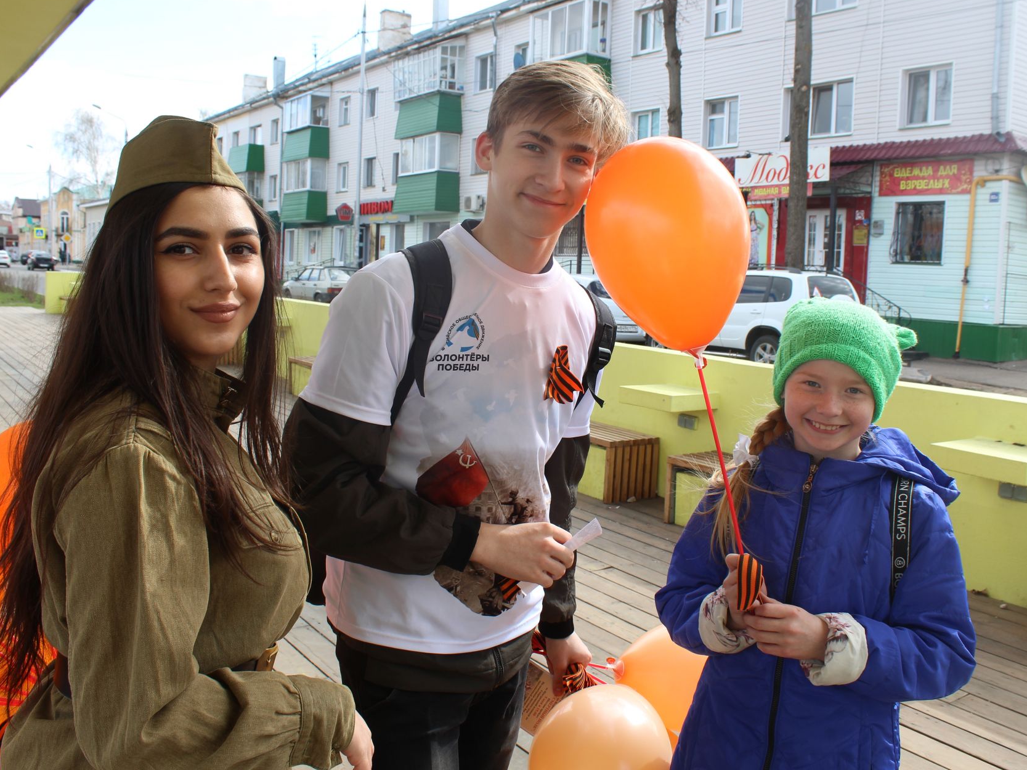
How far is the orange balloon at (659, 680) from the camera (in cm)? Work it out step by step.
Edge pixels: (619, 657), (681, 730)
Real size ≈ 26.3 cm
Size in pixels = √((681 - 619)² + (730 - 657)²) = 96 px
Focal length ≈ 840 px
Distance = focal length · real size / size in pixels = 840 · 26.3 / 96 = 230.1 cm
